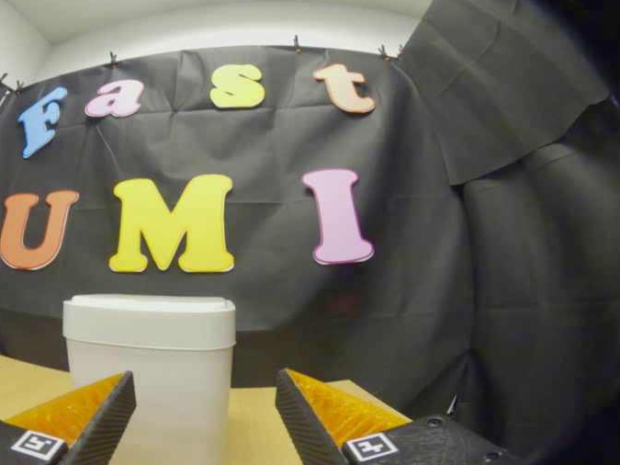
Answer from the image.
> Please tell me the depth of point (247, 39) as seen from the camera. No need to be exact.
1.05 m from the camera.
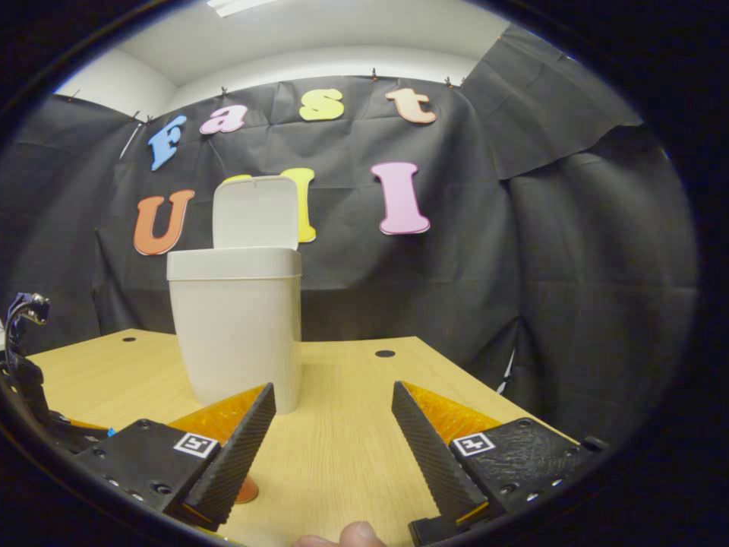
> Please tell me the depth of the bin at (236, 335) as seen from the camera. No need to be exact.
0.29 m from the camera.
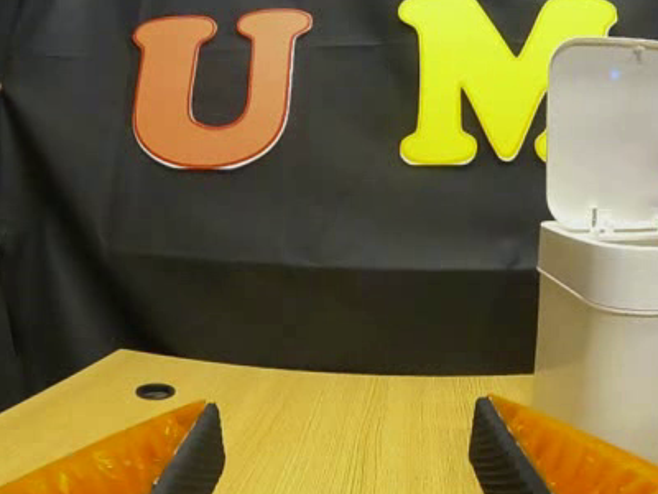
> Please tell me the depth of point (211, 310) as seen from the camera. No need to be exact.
0.76 m from the camera.
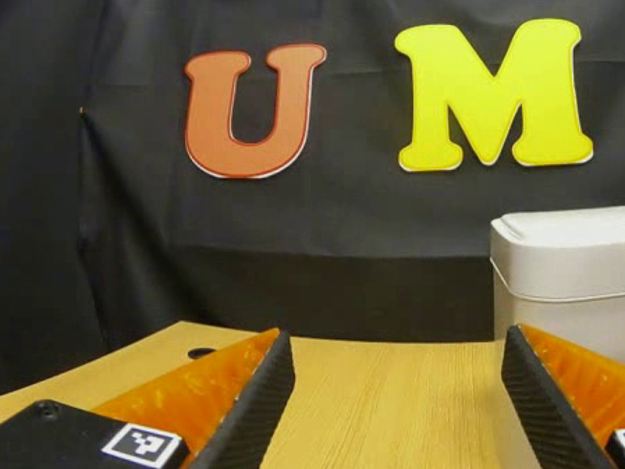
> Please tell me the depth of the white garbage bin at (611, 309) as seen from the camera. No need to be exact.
0.24 m from the camera.
